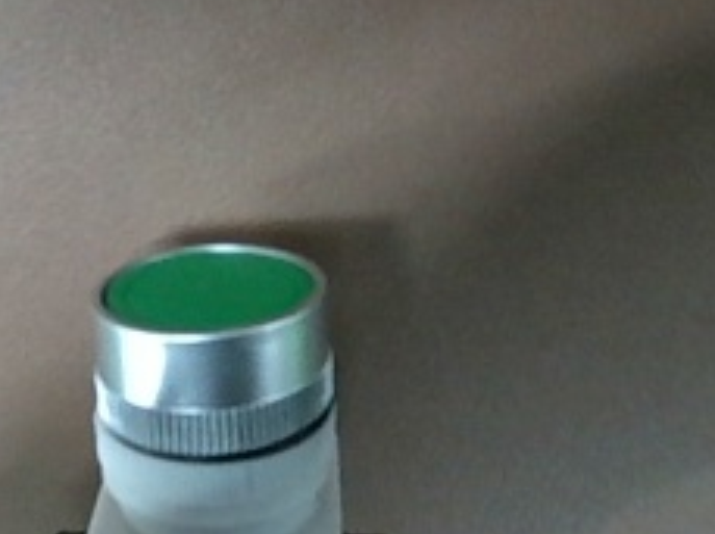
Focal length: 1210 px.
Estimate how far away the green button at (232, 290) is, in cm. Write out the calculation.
True size ~ 2.5 cm
Endpoints: (107, 290), (316, 290)
Size in pixels = 316 - 107 = 209 px
Depth = focal length * true size / size in pixels = 1210 * 2.5 / 209 = 14.5 cm
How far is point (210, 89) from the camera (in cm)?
15.2
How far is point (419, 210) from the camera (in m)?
0.158
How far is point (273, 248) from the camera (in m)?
0.158
